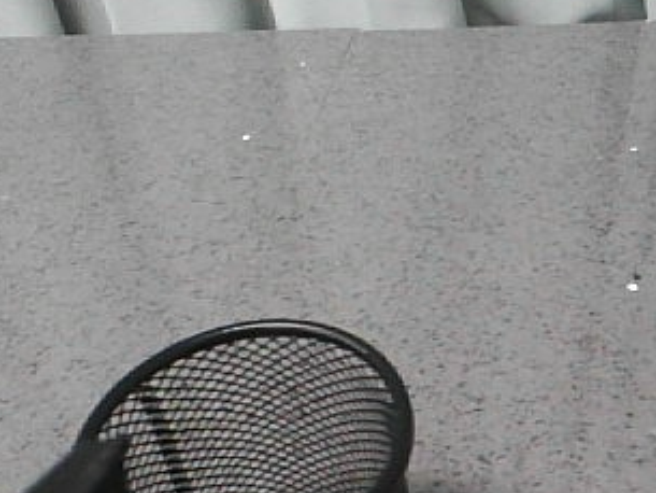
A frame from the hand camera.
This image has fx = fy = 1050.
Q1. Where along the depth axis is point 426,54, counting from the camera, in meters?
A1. approximately 0.649m

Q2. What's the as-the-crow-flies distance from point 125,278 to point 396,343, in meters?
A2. approximately 0.143m

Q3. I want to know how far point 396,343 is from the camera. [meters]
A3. approximately 0.443m

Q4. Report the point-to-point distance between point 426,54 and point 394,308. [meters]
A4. approximately 0.241m

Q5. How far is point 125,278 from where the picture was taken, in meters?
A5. approximately 0.509m

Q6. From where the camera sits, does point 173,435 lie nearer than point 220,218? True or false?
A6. true

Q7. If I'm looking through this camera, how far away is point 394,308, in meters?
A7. approximately 0.461m

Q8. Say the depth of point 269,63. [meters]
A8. approximately 0.671m

